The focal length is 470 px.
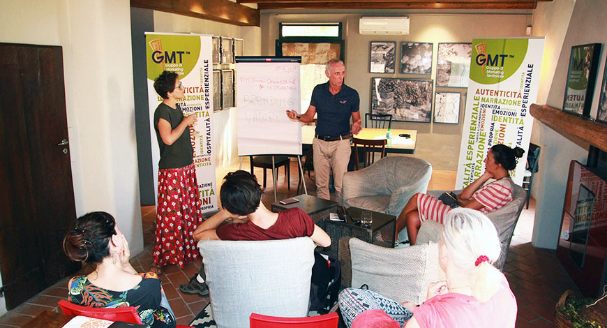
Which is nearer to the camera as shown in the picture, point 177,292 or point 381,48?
point 177,292

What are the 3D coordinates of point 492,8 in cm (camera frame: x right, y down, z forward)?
(317, -262, 782)

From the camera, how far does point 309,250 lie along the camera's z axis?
8.24 ft

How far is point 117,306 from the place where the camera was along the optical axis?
2195mm

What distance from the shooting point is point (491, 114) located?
525 centimetres

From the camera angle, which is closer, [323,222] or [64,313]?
[64,313]

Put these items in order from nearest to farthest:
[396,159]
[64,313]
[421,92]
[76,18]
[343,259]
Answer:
[64,313], [343,259], [76,18], [396,159], [421,92]

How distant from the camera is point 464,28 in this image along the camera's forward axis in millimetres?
8320

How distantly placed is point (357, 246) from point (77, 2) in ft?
10.4

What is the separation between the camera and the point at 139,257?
4.57 metres

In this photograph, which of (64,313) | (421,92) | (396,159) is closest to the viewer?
(64,313)

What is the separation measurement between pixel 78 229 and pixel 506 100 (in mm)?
4511

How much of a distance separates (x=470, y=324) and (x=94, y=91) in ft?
11.8

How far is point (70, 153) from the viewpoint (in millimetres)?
4129

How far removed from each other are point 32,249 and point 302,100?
6449 millimetres

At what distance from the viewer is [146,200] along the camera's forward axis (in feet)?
20.3

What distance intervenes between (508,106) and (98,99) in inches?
165

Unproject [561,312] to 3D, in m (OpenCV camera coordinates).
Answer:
(1.67, 0.96, 3.00)

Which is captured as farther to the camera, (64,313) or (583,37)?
(583,37)

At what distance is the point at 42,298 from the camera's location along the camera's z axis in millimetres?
3777

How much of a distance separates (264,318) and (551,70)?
220 inches

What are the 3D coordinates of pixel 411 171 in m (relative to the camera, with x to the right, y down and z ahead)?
(1.11, 0.08, 4.80)

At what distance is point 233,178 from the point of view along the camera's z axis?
264 cm
